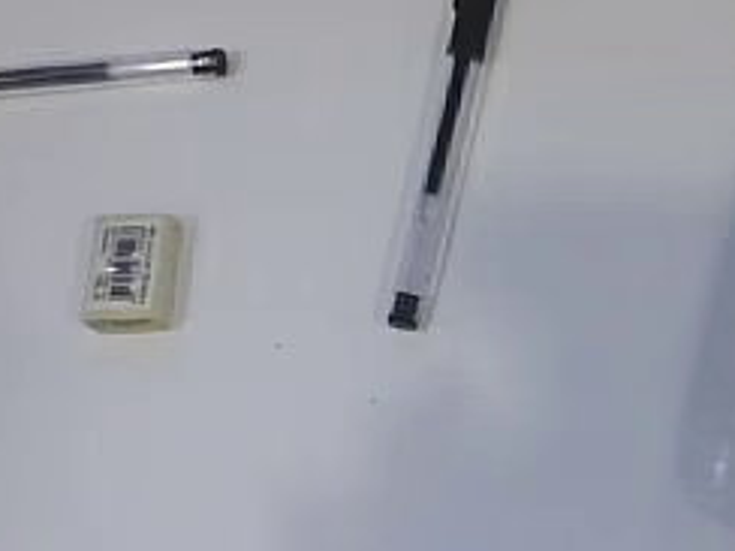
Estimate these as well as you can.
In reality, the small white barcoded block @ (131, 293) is 0.025 metres wide.
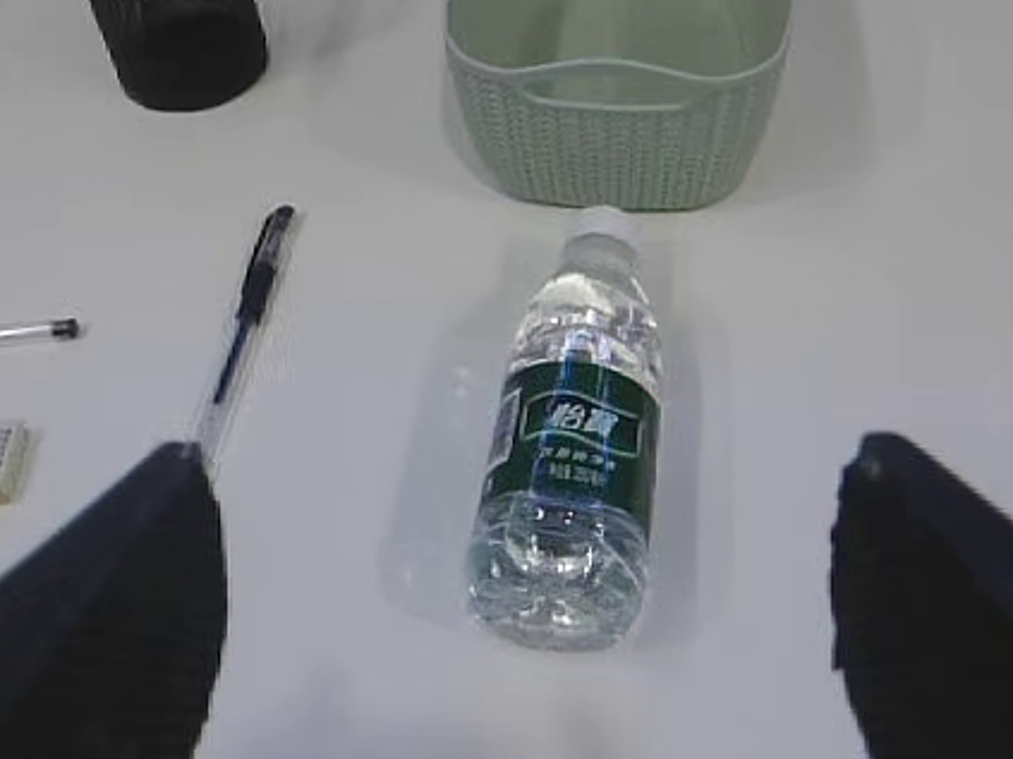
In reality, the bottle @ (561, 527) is 0.057 metres wide.
